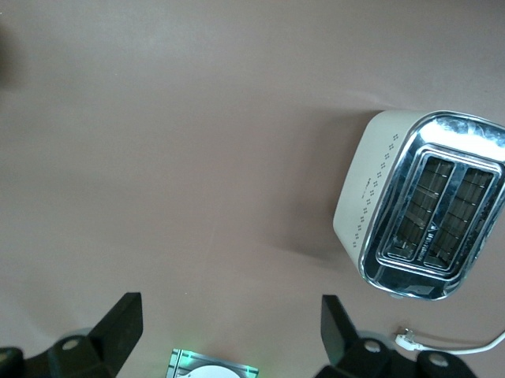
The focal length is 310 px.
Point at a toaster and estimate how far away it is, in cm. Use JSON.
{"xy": [420, 206], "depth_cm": 41.3}
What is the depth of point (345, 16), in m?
0.489
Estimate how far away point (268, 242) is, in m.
0.592
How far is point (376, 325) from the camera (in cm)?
63.8
